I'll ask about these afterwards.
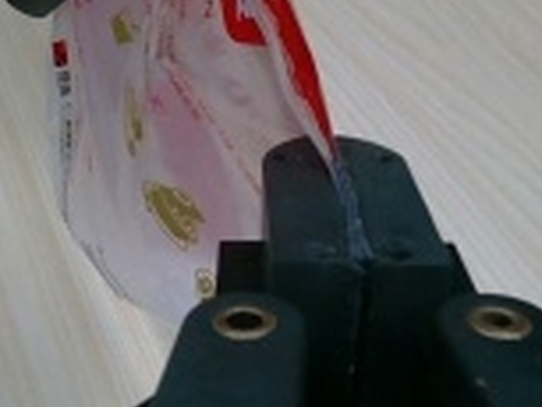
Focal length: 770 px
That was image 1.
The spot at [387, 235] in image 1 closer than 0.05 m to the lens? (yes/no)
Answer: No
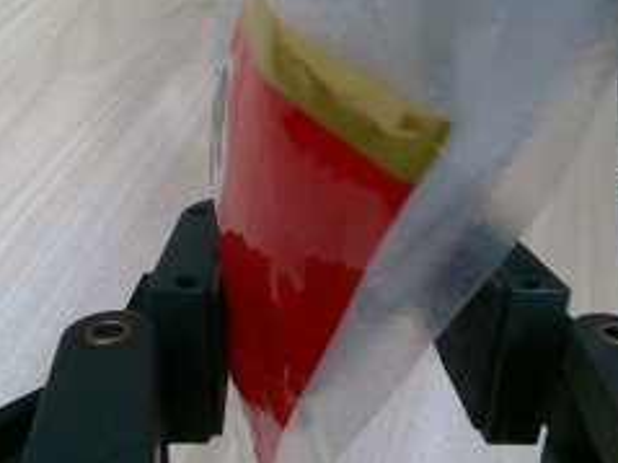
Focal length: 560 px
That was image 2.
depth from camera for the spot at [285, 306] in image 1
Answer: Roughly 0.074 m
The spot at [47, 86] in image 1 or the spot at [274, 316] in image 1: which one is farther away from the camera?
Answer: The spot at [47, 86] in image 1
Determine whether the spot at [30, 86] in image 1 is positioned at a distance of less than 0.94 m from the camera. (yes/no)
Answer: Yes
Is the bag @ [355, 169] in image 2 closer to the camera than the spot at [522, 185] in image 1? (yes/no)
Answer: Yes
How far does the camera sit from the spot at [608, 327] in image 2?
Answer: Roughly 0.079 m
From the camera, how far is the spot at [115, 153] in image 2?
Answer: Roughly 0.221 m
